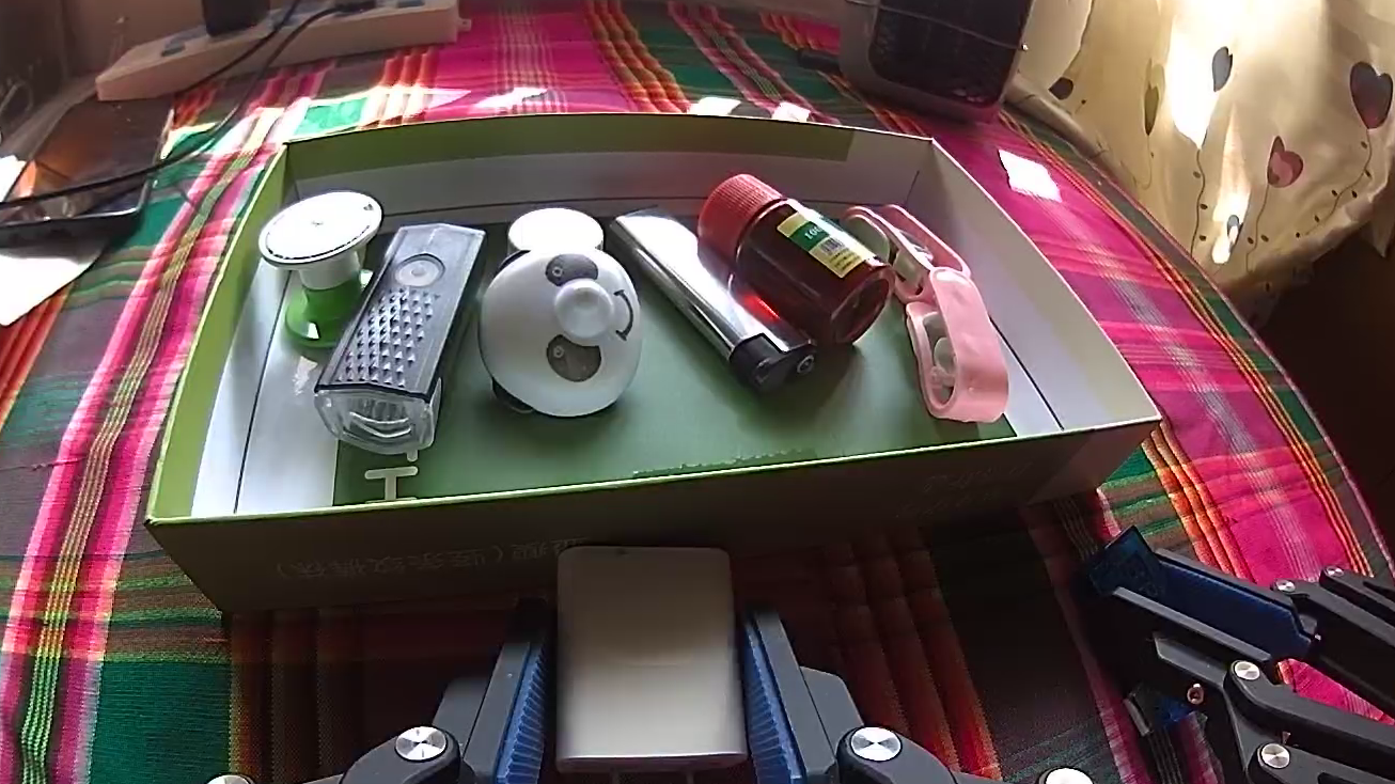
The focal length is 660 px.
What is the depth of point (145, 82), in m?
0.283
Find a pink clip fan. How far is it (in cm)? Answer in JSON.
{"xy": [946, 332], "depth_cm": 16.8}
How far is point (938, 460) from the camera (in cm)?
12.5
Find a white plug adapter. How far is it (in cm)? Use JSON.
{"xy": [647, 663], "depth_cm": 10.8}
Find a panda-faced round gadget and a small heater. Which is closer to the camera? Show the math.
Panda-faced round gadget: at (559, 332), depth ≈ 15.3 cm
Small heater: at (946, 12), depth ≈ 29.6 cm
Depths: 15.3 < 29.6
Closer: panda-faced round gadget
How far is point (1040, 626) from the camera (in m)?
0.140
